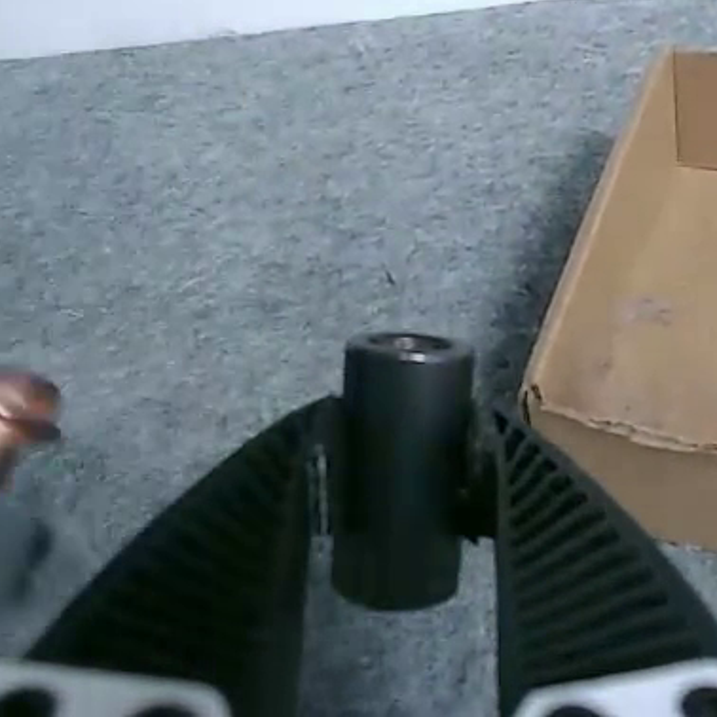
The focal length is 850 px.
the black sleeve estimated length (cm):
3.9
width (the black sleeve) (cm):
2.0
